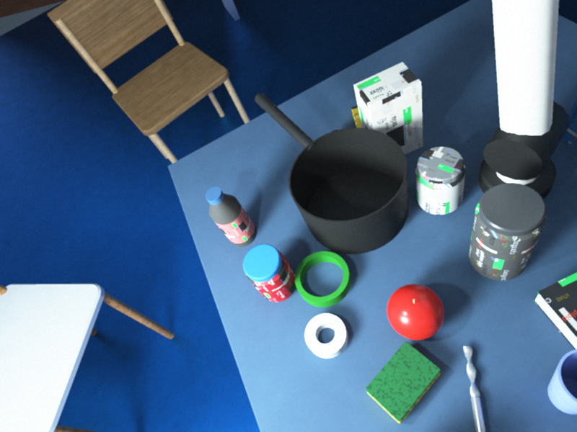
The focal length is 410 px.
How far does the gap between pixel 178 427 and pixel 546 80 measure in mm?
1472

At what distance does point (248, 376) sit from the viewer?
0.665m

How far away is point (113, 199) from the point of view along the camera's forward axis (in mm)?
2168

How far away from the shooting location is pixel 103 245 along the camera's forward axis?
78.89 inches

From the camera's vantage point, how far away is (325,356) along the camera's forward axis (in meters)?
0.637

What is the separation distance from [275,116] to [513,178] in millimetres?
427

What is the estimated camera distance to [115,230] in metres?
2.037

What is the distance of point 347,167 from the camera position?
2.696 feet

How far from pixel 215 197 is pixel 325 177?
0.240 metres

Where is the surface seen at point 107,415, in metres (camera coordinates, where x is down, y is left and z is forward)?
(0.745, 0.675, 1.526)

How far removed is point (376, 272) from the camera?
698 mm

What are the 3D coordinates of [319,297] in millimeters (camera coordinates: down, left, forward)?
(136, -52, 677)

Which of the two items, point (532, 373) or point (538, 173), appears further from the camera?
point (538, 173)

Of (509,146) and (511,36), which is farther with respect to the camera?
(509,146)

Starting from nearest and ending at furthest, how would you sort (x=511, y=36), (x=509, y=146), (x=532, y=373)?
1. (x=511, y=36)
2. (x=532, y=373)
3. (x=509, y=146)

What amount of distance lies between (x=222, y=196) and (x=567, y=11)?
2141 millimetres

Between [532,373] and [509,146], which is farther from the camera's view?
[509,146]

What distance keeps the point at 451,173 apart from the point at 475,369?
292 mm

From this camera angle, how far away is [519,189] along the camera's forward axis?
21.32 inches

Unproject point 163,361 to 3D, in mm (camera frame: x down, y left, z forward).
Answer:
(562, 484, 1580)

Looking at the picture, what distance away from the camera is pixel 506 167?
0.633 metres

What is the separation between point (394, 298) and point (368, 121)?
326 mm

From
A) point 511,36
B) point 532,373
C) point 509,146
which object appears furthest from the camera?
point 509,146
